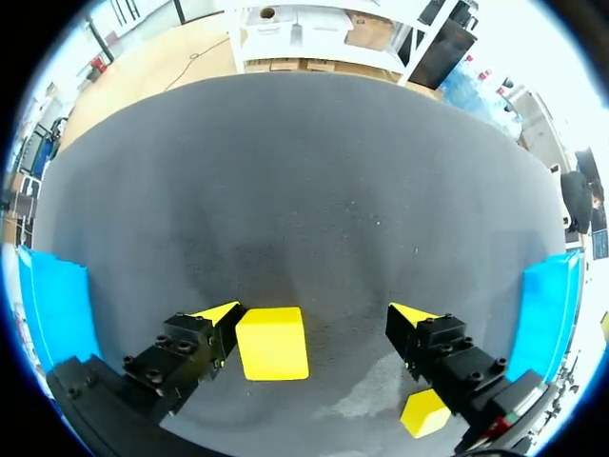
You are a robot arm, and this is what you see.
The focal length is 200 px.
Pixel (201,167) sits five inches from the camera.
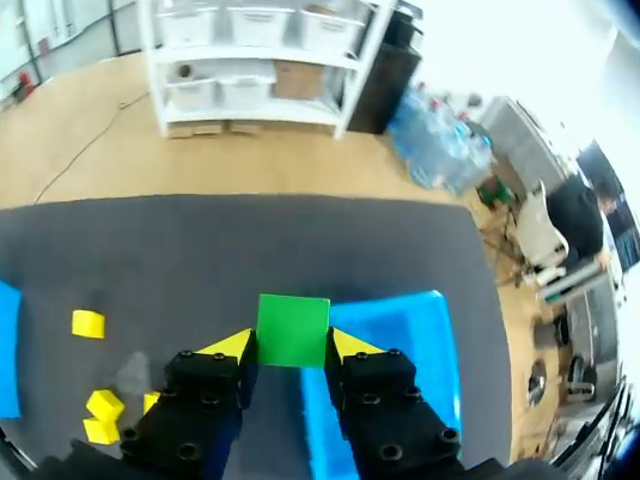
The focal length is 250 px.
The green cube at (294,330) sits five inches from the camera.
